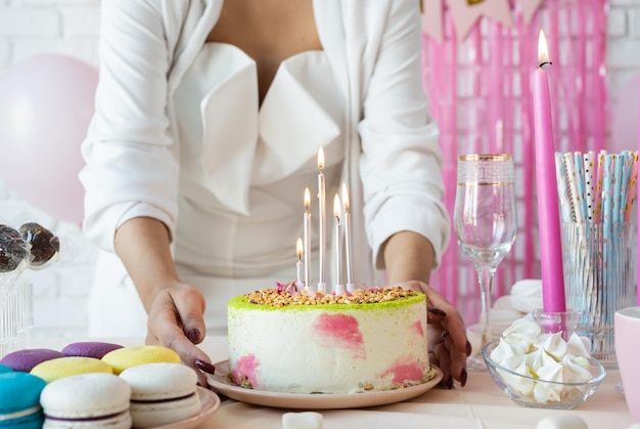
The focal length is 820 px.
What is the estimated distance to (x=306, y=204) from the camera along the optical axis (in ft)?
2.84

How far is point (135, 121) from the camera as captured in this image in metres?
1.31

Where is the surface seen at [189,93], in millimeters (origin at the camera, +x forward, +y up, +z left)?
(1456, 215, 232)

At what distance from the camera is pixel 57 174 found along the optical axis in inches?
82.7

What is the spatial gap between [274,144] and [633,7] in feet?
7.08

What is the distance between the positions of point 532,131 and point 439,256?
6.57ft

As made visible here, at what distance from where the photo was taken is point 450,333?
864mm

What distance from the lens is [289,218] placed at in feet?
5.04

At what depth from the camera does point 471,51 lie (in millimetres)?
3145

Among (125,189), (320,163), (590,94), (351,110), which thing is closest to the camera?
(320,163)

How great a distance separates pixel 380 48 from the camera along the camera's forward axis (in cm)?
149

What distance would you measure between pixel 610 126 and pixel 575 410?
2.59 meters

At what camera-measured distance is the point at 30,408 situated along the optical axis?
573 mm

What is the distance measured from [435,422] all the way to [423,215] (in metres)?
0.63

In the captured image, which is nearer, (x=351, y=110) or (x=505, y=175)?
(x=505, y=175)

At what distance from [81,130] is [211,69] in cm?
78

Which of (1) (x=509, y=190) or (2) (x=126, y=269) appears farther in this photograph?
(2) (x=126, y=269)

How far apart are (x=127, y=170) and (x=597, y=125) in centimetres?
232

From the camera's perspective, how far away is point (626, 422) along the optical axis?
27.2 inches

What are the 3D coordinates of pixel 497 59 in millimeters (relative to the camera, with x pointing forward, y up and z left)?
(3135, 592, -680)

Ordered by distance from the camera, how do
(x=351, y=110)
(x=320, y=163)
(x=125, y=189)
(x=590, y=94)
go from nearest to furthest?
(x=320, y=163) < (x=125, y=189) < (x=351, y=110) < (x=590, y=94)

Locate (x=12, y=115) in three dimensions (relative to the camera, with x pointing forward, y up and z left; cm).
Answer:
(209, 25, 79)

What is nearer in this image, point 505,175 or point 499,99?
point 505,175
